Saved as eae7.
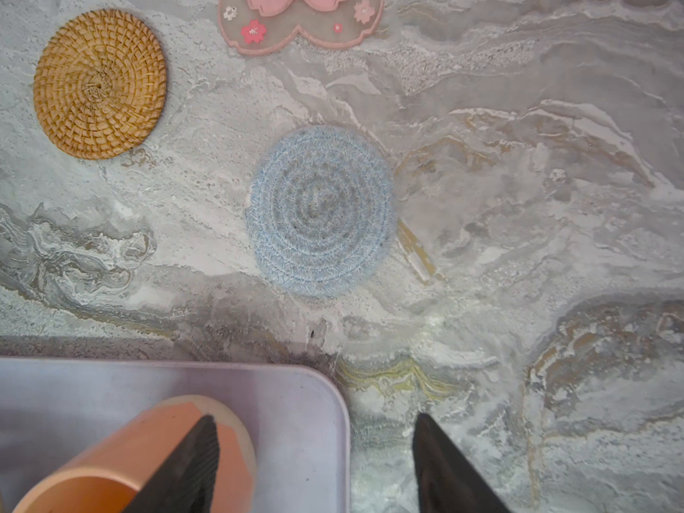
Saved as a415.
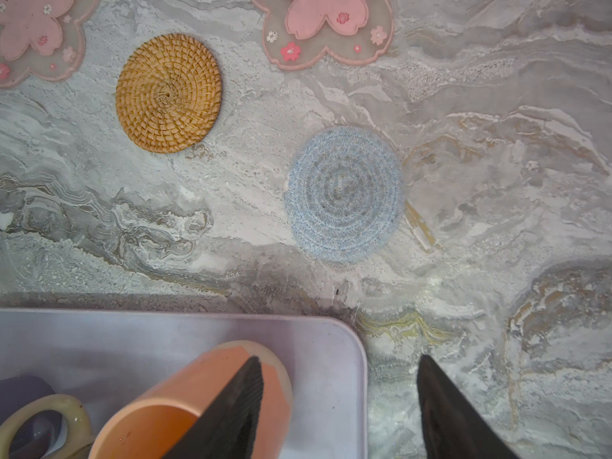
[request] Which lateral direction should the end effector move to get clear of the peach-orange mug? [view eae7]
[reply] right
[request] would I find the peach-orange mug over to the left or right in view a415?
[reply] left
